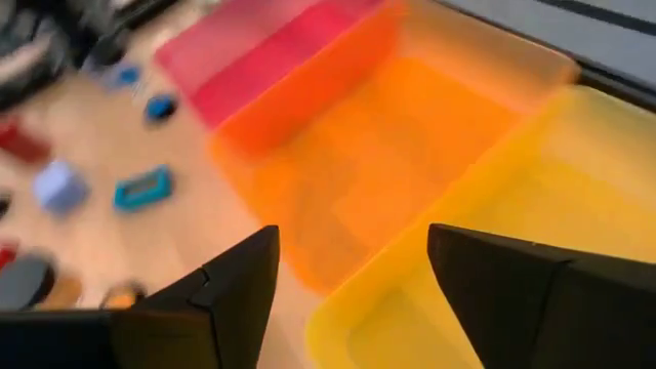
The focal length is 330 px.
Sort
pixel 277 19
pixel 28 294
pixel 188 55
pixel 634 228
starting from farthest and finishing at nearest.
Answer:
pixel 277 19
pixel 188 55
pixel 634 228
pixel 28 294

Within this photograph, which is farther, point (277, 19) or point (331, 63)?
point (277, 19)

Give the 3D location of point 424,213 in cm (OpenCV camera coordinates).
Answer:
(6.4, 1.9, 21.8)

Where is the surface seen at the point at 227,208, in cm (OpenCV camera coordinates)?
(-10.1, 2.5, 33.9)

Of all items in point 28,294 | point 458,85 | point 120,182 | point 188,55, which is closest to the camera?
point 28,294

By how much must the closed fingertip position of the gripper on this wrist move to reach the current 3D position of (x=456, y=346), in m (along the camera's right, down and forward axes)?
(0.080, 0.094, 0.120)

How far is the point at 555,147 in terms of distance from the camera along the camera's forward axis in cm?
28.0

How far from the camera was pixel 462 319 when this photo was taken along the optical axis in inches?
3.42

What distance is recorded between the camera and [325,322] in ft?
0.71

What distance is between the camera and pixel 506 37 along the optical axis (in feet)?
0.90

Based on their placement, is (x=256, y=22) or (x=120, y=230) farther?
(x=256, y=22)

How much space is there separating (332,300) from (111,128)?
1.370ft

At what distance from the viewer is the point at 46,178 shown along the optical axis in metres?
0.39

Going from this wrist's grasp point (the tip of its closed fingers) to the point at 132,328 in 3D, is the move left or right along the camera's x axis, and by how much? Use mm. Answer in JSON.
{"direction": "left", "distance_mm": 33}

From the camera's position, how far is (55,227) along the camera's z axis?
0.39 metres

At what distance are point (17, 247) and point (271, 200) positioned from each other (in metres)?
0.31

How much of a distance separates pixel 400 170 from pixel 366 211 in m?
0.05

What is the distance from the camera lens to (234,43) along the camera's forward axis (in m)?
0.45

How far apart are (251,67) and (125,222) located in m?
0.25

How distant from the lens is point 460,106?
1.076ft

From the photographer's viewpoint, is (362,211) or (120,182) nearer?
(362,211)

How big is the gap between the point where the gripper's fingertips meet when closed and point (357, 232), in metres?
0.18

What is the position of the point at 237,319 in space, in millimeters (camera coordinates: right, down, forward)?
(-19, 28, 70)

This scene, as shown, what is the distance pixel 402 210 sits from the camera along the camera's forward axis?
290 millimetres

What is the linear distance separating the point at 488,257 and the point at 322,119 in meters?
0.31

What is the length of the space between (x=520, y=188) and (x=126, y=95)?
519mm

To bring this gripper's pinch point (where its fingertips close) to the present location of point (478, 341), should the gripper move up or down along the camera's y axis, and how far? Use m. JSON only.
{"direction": "down", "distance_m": 0.020}
